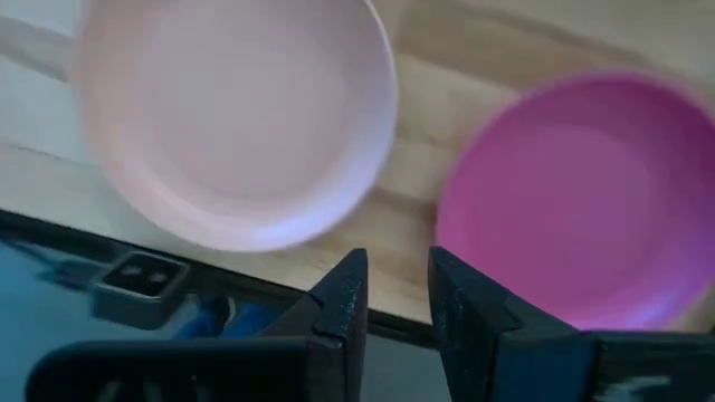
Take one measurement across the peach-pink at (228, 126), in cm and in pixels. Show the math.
Real size ≈ 20.1 cm
Edge pixels: (85, 126), (394, 126)
Size in pixels = 394 − 85 = 309 px
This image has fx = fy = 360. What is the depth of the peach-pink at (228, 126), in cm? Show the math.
Depth = focal length × real size / size in pixels = 360 × 20.1 / 309 = 23.4 cm
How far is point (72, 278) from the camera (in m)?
0.24
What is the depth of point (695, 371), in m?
0.04
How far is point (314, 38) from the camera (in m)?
0.23
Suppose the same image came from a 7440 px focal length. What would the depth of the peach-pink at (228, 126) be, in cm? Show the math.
Depth = focal length × real size / size in pixels = 7440 × 20.1 / 309 = 484.0 cm
